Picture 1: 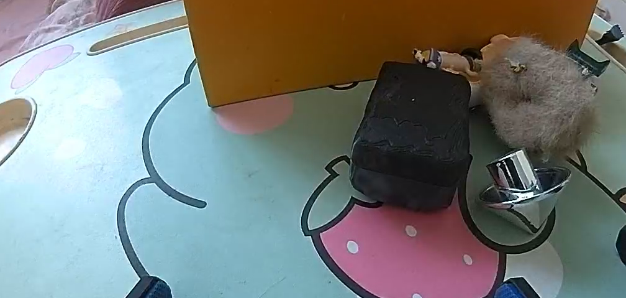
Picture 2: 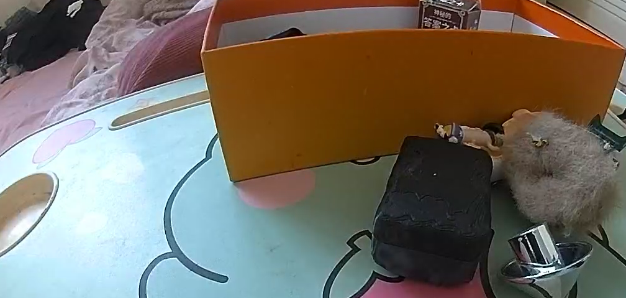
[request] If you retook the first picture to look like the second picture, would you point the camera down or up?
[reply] up
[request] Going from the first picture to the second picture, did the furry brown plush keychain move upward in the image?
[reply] no
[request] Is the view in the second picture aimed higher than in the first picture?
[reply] yes
